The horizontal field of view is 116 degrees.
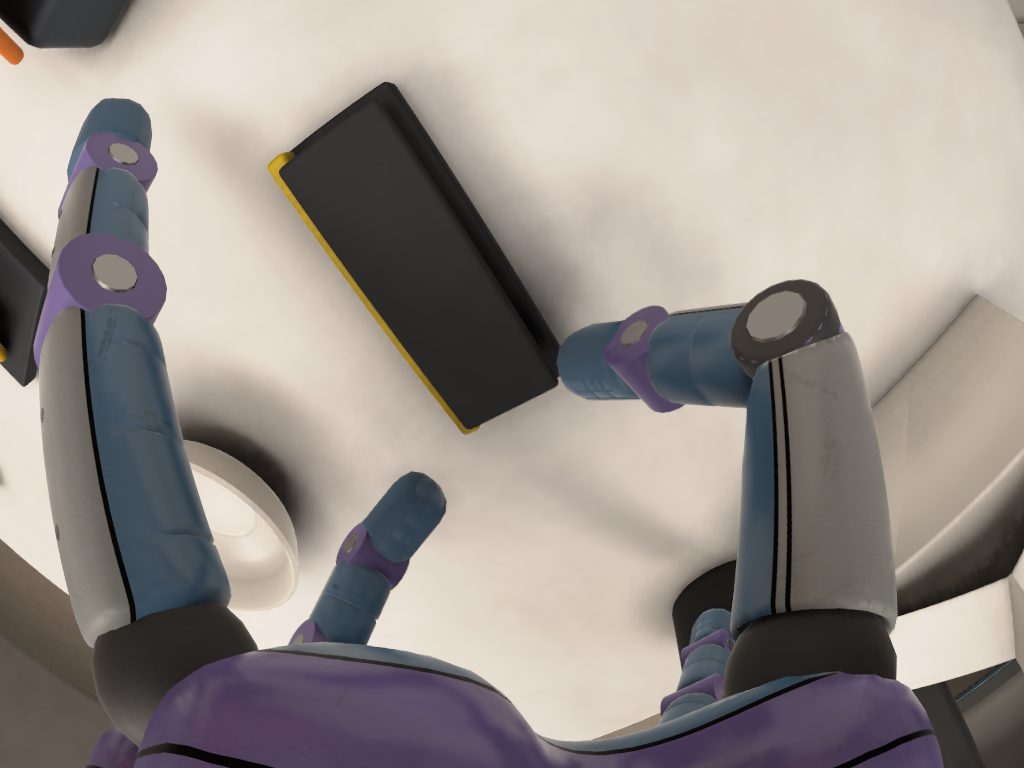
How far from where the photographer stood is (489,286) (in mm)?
152

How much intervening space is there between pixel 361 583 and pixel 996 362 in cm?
28.3

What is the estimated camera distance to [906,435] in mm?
185

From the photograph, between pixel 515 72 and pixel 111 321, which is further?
pixel 515 72

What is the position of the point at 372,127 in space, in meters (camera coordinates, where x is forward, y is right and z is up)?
(0.127, -0.040, 0.073)

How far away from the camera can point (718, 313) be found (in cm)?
10.0

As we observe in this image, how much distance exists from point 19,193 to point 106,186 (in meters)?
0.175

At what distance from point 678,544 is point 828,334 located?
20.5 cm

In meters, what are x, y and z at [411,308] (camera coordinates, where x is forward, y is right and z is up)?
(0.155, -0.032, 0.024)

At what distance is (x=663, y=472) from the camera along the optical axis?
22.6 centimetres

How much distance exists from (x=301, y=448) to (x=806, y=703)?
218 mm

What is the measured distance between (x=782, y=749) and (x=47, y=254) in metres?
0.290

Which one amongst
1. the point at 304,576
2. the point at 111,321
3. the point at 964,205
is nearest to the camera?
the point at 111,321

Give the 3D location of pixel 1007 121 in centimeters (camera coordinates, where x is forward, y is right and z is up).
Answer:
(13.3, 23.7, 12.6)

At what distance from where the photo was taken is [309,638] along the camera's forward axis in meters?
0.138

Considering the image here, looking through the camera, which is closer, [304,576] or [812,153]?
[812,153]

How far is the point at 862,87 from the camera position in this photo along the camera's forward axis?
137 mm

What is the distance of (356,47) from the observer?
135 mm

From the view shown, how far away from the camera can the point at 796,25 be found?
0.128m

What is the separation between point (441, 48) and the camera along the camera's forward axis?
0.137m

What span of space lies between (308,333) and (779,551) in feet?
0.587

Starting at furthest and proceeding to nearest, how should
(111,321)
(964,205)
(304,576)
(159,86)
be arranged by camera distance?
(304,576) → (964,205) → (159,86) → (111,321)

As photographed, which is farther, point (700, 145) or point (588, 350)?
point (700, 145)
